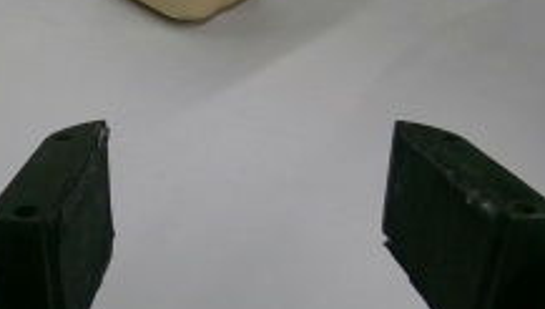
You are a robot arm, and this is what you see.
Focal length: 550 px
- How much farther away does the surface at 390,33 sit than the surface at 244,86? (in meters)
- 0.063 m
- How much farther away does the surface at 345,18 sit than the surface at 438,242? (in meters)
- 0.256 m
- How much farther away does the surface at 385,121 sit than the surface at 262,295? (in meters)
- 0.085 m
- Distance of the surface at 438,242 relative to the surface at 385,121? (in meters)
- 0.198 m
